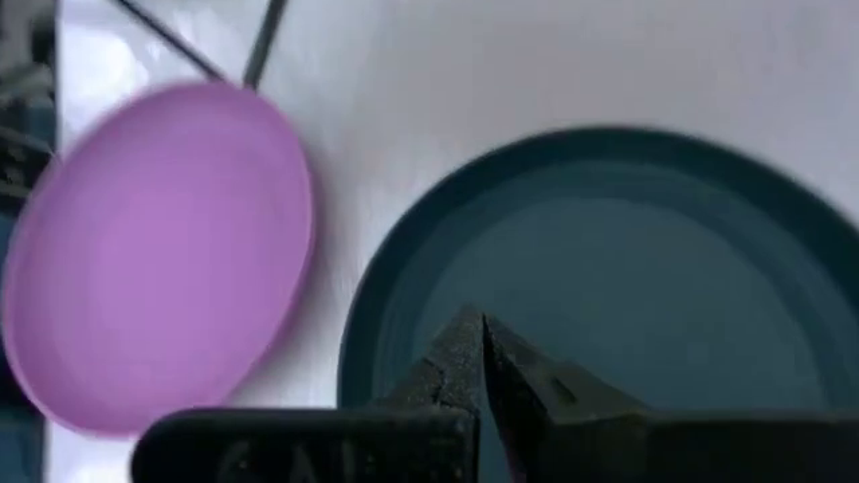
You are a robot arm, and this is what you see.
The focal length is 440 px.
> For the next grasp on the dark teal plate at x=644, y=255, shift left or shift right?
right
